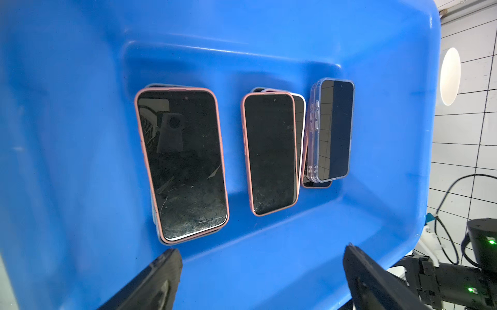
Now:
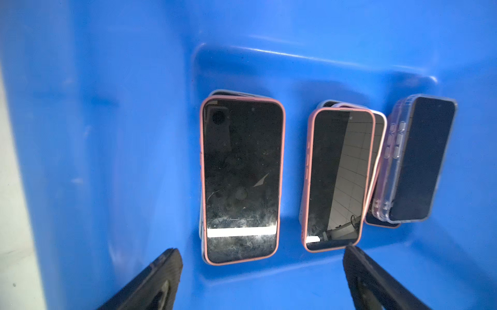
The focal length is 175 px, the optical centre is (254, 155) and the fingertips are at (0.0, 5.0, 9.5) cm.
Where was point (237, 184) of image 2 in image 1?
[182, 166]
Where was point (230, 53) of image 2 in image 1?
[160, 50]
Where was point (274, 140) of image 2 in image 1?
[210, 123]
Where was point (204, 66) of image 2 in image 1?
[135, 62]
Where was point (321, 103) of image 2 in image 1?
[251, 91]
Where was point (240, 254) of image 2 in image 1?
[195, 229]
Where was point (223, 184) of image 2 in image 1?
[168, 167]
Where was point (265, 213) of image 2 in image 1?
[213, 189]
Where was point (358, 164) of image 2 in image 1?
[286, 138]
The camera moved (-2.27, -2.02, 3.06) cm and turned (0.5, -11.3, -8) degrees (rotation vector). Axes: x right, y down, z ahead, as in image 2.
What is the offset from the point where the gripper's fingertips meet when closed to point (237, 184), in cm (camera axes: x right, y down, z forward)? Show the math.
Same point in image 1: (182, 166)
Lens distortion: small
With the camera's turn undone = (182, 166) rotated by (-0.5, 11.3, 8) degrees = (219, 160)
Shift in y = 160 - 184 = -24 px
Pixels from centre = 160 - 155 = 5 px
Depth = (focal length * move down - pixels from centre * move ahead) / shift = (175 * (-2.02) - 5 * 3.06) / (-24) = (-353.5 - 15.3) / (-24) = -368.8 / (-24) = 15.4 cm
Right of the camera: about -1.5 cm
Down from the camera: about 2.4 cm
From the fingertips = (right, down, depth) - fingertips = (-1.5, 2.4, 15.4) - (0.0, 5.0, 9.5) = (-1.5, -2.6, 5.9) cm
Between the fingers? no
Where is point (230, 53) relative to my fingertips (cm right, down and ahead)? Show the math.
Same point in image 1: (160, 50)
Lens distortion: small, but non-square pixels can throw off triangulation
Estimated depth: about 16.6 cm
Right of the camera: about -2.3 cm
Down from the camera: about -9.1 cm
From the fingertips = (right, down, depth) - fingertips = (-2.3, -9.1, 16.6) - (0.0, 5.0, 9.5) = (-2.3, -14.1, 7.1) cm
Between the fingers? no
